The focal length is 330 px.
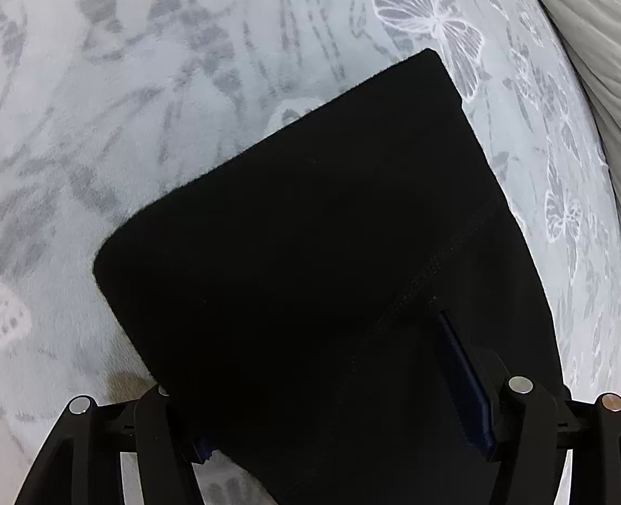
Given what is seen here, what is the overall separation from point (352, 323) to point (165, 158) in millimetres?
95

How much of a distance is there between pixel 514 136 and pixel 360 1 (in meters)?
0.182

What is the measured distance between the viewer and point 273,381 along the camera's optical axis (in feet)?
0.386

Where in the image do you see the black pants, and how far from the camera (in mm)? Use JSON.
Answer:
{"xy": [326, 261], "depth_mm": 130}

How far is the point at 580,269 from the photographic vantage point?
1.103 ft

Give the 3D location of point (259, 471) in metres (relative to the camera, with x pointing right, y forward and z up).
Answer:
(-0.023, 0.113, -0.087)

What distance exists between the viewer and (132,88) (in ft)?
0.322

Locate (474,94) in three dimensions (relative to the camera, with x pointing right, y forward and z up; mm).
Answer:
(121, 212, 119)

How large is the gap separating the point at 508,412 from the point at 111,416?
4.10 inches

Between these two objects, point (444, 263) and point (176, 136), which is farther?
point (444, 263)

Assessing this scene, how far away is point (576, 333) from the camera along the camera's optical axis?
12.56 inches

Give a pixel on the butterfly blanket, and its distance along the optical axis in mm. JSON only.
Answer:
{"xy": [130, 50], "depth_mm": 97}

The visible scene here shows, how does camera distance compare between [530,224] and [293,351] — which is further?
[530,224]

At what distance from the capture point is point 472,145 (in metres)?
0.183

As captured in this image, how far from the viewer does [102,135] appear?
9.4 cm

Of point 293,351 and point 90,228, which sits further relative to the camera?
point 293,351

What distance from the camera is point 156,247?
10.2 cm

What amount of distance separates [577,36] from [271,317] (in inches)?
31.63

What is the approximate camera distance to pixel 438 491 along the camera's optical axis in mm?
161
